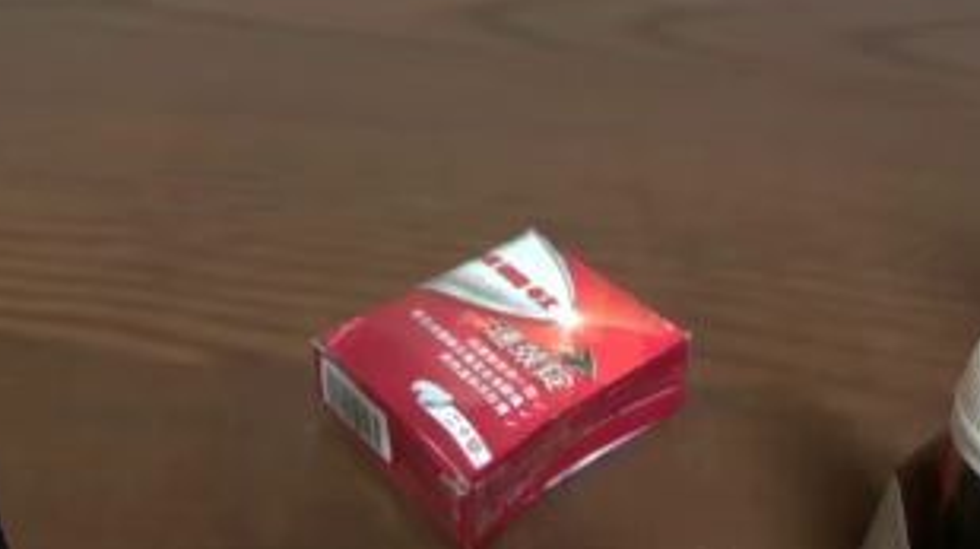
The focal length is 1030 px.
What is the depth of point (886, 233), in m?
0.395
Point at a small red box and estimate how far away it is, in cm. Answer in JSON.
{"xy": [509, 369], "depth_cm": 28.1}
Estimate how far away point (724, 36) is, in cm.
52.9
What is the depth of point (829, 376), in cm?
33.2
